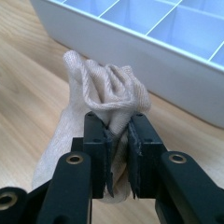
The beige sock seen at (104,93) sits 10 cm from the camera.
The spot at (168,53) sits 16 cm from the camera.
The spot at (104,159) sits 7 cm from the camera.
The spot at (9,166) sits 21 cm from the camera.
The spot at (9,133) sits 23 cm from the camera.
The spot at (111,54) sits 22 cm from the camera.
